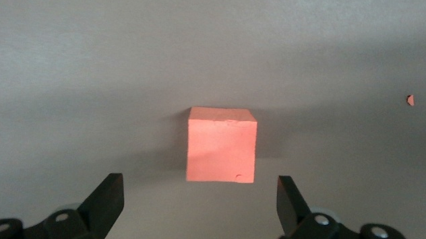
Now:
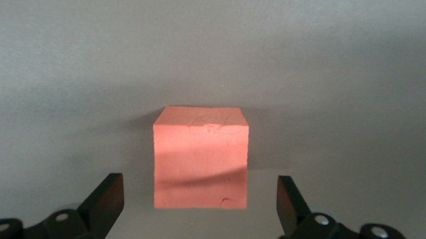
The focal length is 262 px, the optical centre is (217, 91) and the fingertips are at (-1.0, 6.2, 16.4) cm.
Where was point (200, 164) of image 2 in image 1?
[221, 149]
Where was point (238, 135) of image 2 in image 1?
[249, 128]
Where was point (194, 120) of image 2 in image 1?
[217, 117]
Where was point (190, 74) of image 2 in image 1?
[210, 81]
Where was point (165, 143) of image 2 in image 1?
[197, 132]
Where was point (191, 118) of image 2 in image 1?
[214, 115]
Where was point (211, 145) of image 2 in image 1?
[230, 135]
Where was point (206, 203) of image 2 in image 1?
[224, 178]
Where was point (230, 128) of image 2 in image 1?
[244, 123]
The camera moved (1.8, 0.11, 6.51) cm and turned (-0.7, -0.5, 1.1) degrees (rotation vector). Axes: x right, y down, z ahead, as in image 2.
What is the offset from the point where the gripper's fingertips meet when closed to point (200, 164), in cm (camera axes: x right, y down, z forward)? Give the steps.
In image 1: (221, 149)
Lens distortion: small
Corrected for the turn = (221, 149) rotated by (0.7, 0.5, -1.1) degrees = (224, 146)
Disparity in x = 224 − 200 = 24 px
Pixels from centre = 224 − 217 = 7 px
Depth = (focal length × move right − pixels from centre × move ahead) ÷ disparity = (262 × 1.8 − 7 × 6.51) ÷ 24 = (471.6 − 45.57) ÷ 24 = 426.03 ÷ 24 = 17.8 cm
Right of the camera = (x − centre x) × depth ÷ focal length = (200 − 217) × 17.8 ÷ 262 = -1.2 cm
Down from the camera = (y − centre y) × depth ÷ focal length = (164 − 91) × 17.8 ÷ 262 = 5.0 cm
From the fingertips = (right, down, depth) − fingertips = (-1.2, 5.0, 17.8) − (-1.0, 6.2, 16.4) = (-0.2, -1.2, 1.4) cm
Would the fingertips close on that exact spot? maybe
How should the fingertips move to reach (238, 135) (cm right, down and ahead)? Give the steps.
In image 1: (249, 128)
Lens distortion: small
Corrected for the turn = (249, 128) rotated by (0.7, 0.5, -1.1) degrees = (252, 124)
Disparity in x = 252 − 238 = 14 px
Pixels from centre = 252 − 217 = 35 px
Depth = (focal length × move right − pixels from centre × move ahead) ÷ disparity = (262 × 1.8 − 35 × 6.51) ÷ 14 = (471.6 − 227.85) ÷ 14 = 243.75 ÷ 14 = 17.4 cm
Right of the camera = (x − centre x) × depth ÷ focal length = (238 − 217) × 17.4 ÷ 262 = 1.4 cm
Down from the camera = (y − centre y) × depth ÷ focal length = (135 − 91) × 17.4 ÷ 262 = 2.9 cm
From the fingertips = (right, down, depth) − fingertips = (1.4, 2.9, 17.4) − (-1.0, 6.2, 16.4) = (2.4, -3.3, 1.0) cm
Would the fingertips close on that exact spot? no
